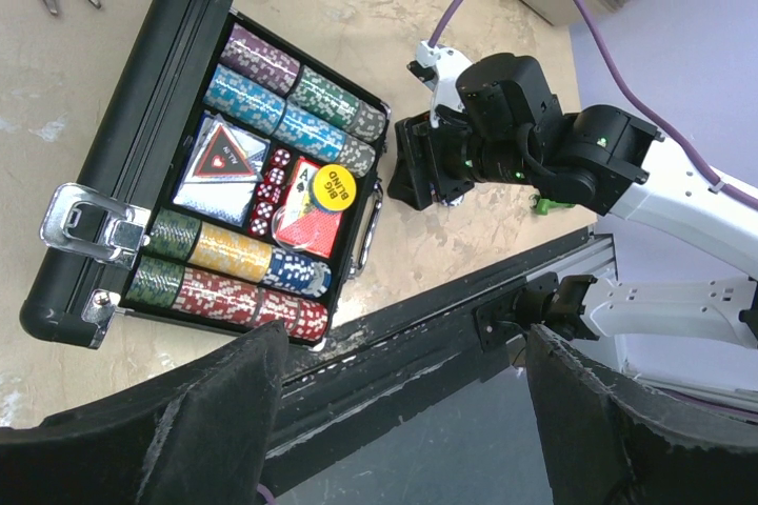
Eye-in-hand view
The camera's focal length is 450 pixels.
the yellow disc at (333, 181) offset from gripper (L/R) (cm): 9.6 to the left
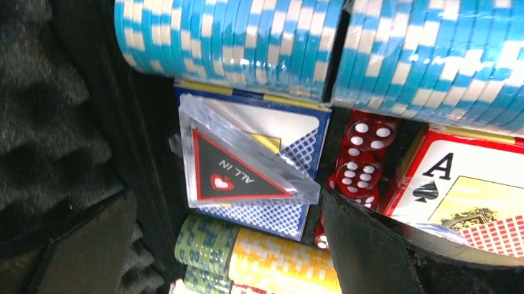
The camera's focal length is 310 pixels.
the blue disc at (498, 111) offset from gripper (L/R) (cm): 6.8 to the right
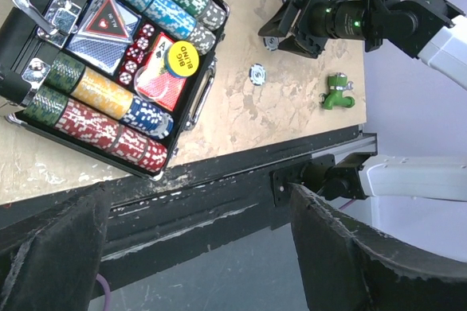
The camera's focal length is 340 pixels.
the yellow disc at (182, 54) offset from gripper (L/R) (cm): 4.3 to the left
